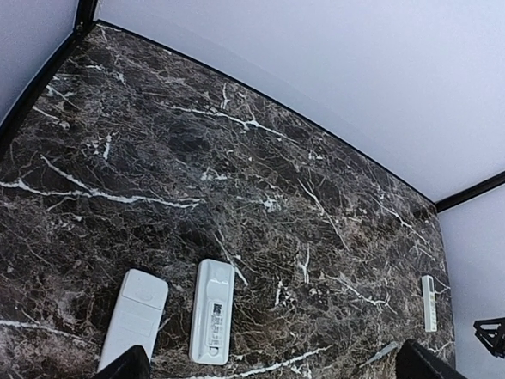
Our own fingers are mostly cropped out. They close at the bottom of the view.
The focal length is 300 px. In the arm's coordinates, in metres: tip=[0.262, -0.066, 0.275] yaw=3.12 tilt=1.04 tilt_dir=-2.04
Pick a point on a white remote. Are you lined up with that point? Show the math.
White remote: at (134, 324)
Where the gripper would land if lowered vertically: (133, 344)
Error right in the picture: about -0.004 m
Error up in the picture: about 0.022 m
Picture right, in the arm's axes = (cos(yaw), sin(yaw)) = (cos(3.12), sin(3.12)) = (-1.000, 0.022)
Picture up, in the arm's axes = (-sin(yaw), cos(yaw)) = (-0.022, -1.000)
Move = error right * picture right + error up * picture up = -0.004 * (-1.000, 0.022) + 0.022 * (-0.022, -1.000) = (0.004, -0.022) m
Target = tip + move = (0.262, -0.066) + (0.004, -0.022) = (0.266, -0.088) m
Distance to move = sqrt(0.004^2 + (-0.022)^2) = 0.022 m
Lined up (within 0.02 m)? 0.022 >= 0.02, so no
